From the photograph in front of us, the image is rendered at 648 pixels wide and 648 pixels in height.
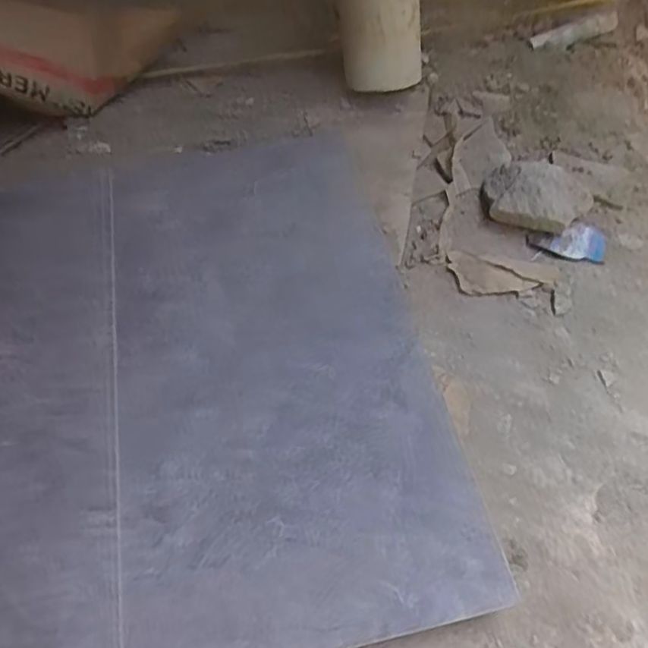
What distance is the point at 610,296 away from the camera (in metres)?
0.737

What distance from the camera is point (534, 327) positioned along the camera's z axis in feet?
2.286

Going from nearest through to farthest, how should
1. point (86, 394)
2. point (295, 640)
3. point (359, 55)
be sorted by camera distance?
point (295, 640), point (86, 394), point (359, 55)

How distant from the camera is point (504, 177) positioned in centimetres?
79.0

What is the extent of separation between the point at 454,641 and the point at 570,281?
0.446 m

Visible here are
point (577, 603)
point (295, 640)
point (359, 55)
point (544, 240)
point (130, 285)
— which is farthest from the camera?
point (359, 55)

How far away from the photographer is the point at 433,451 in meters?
0.557

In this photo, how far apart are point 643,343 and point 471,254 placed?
0.721ft

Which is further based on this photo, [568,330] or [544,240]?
[544,240]

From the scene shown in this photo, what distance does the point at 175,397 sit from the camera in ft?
1.915

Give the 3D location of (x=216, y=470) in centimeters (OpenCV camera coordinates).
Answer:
(-9.7, 13.2, 54.9)

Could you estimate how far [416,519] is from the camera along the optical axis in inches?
20.09

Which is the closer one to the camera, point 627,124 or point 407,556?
point 407,556

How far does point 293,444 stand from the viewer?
564 mm

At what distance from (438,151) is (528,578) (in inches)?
22.73

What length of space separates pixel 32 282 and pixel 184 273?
0.627 feet

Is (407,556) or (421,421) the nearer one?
(407,556)

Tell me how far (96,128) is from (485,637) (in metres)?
0.847

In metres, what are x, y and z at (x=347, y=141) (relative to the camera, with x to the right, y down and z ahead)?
(0.034, -0.259, 0.859)

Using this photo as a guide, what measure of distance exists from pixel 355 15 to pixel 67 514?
72.2 cm

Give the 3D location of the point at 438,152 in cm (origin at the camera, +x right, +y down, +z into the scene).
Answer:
(16.3, -24.4, 86.2)

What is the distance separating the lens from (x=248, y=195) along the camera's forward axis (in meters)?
0.760

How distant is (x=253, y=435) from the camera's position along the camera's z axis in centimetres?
56.8
